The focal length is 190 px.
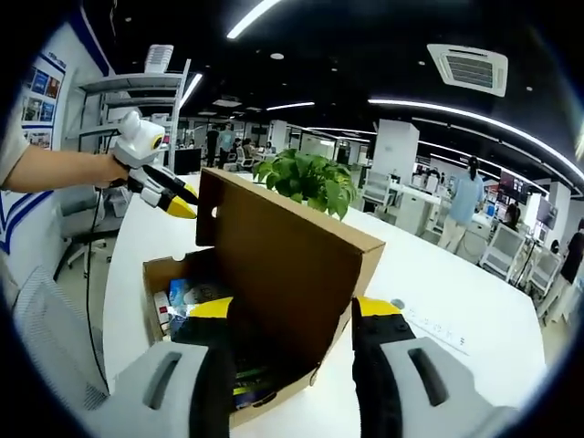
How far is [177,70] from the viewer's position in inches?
95.20

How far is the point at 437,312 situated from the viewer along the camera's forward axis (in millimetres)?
343

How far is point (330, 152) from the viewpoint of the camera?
17.981ft

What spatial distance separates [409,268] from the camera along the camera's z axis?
1.788 feet

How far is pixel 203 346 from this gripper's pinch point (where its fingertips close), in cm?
8.4

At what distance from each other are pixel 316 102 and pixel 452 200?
4314mm

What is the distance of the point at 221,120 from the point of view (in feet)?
18.333

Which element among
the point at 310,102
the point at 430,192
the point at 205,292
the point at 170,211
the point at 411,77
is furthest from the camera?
the point at 310,102

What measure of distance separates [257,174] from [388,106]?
4858 millimetres

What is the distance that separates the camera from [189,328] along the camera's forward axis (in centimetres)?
6.8

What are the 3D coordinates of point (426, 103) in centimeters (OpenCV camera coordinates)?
(267.2, -225.1, 266.9)

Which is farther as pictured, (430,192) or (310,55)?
(430,192)

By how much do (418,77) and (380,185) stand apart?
206.8 centimetres

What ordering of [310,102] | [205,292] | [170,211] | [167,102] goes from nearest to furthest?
[170,211] → [205,292] → [167,102] → [310,102]

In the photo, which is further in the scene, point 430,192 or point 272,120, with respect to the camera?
point 272,120

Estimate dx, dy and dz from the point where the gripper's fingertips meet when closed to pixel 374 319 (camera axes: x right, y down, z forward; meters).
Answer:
(0.027, -0.006, -0.052)

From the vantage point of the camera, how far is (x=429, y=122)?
3699 mm

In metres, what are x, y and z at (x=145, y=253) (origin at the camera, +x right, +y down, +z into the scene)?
(-0.415, 0.105, 0.418)

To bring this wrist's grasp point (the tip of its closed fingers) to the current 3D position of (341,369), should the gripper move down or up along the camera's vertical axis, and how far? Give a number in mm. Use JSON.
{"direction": "down", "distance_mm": 192}

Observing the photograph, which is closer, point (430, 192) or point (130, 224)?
point (130, 224)

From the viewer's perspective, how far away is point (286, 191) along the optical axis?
62.7 cm

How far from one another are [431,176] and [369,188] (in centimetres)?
252.7

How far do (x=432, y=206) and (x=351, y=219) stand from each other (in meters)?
2.702

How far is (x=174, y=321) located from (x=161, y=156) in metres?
2.252

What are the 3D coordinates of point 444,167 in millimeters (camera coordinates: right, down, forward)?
(4868, -1555, 4625)

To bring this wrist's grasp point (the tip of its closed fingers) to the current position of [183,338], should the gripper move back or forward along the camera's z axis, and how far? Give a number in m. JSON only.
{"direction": "back", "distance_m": 0.067}

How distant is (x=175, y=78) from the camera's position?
4.544 feet
